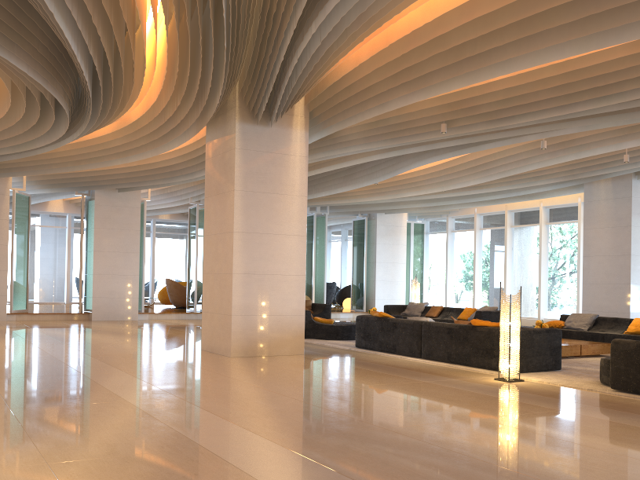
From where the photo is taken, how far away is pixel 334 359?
33.9ft

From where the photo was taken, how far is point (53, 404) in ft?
20.2

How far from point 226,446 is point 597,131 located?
31.1 feet

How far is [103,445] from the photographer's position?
465 centimetres

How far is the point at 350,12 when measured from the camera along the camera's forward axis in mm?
6923

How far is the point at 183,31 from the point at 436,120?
402 centimetres

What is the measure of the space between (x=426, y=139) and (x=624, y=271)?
643 cm

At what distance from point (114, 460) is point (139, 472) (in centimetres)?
33

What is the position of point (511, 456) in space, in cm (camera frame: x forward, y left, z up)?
(461, -128, -145)

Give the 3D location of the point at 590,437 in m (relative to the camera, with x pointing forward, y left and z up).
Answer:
(5.23, -2.05, -1.50)

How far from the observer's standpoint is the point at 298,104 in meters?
11.1

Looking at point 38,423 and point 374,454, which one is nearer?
point 374,454

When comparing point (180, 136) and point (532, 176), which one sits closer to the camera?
point (180, 136)

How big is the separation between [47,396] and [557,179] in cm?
1241

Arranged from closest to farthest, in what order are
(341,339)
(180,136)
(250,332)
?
(250,332)
(180,136)
(341,339)

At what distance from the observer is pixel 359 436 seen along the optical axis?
5.11m

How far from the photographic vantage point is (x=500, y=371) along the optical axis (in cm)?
910

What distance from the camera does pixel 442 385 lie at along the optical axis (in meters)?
7.86

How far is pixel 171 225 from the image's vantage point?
91.0 feet

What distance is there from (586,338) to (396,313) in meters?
6.26

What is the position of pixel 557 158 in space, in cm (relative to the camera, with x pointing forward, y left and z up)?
(1341, -452, 155)

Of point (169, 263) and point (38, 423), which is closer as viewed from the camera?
point (38, 423)

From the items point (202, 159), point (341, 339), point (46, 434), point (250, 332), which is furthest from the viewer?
point (202, 159)
